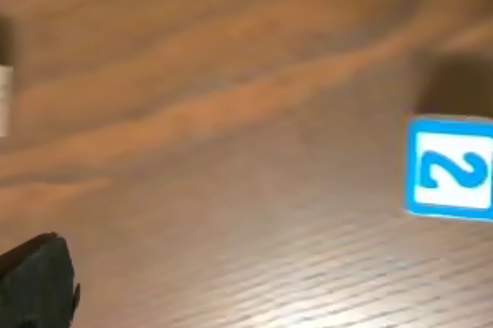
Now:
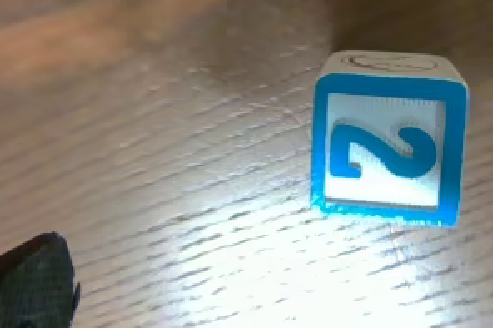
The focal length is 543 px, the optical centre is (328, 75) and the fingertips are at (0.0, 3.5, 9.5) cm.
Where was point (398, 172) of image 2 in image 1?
[463, 184]
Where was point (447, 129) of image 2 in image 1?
out of view
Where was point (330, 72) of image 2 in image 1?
[418, 119]
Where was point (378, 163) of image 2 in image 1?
[450, 178]
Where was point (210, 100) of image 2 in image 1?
[330, 146]
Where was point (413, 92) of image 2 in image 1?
[473, 131]
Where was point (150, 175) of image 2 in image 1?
[286, 199]
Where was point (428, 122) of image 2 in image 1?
[483, 150]
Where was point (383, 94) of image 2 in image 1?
[454, 132]
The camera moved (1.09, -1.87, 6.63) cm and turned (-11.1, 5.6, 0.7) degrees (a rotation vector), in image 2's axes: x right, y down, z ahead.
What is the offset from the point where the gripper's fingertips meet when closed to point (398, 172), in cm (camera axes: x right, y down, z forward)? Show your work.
Same point in image 1: (463, 184)
Lens distortion: small
Corrected for the turn = (463, 184) rotated by (11.1, -5.6, -0.7) degrees = (406, 75)
Parallax in y = 75 − 172 = -97 px
Pixels from centre = 75 − 75 = 0 px
Depth = (focal length × move down − pixels from centre × move ahead) ÷ parallax = (543 × (-1.87) − 0 × 6.63) ÷ (-97) = (-1015.41 − 0) ÷ (-97) = -1015.41 ÷ (-97) = 10.5 cm
Right of the camera = (x − centre x) × depth ÷ focal length = (398 − 328) × 10.5 ÷ 543 = 1.4 cm
Down from the camera = (y − centre y) × depth ÷ focal length = (172 − 75) × 10.5 ÷ 543 = 1.9 cm
From the fingertips = (right, down, depth) − fingertips = (1.4, 1.9, 10.5) − (0.0, 3.5, 9.5) = (1.4, -1.6, 1.0) cm
If I closed now, would that point be between the fingertips? no
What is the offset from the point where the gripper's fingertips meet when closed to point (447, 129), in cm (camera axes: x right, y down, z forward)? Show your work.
Same point in image 1: out of view, so can't triangulate
Depth by eye ≈ 10.3 cm
Right of the camera = (x − centre x) × depth ÷ focal length = (447 − 328) × 10.3 ÷ 543 = 2.3 cm
Down from the camera = (y − centre y) × depth ÷ focal length = (129 − 75) × 10.3 ÷ 543 = 1.0 cm
From the fingertips = (right, down, depth) − fingertips = (2.3, 1.0, 10.3) − (0.0, 3.5, 9.5) = (2.3, -2.5, 0.8) cm
If I closed now, would that point be between the fingertips? no
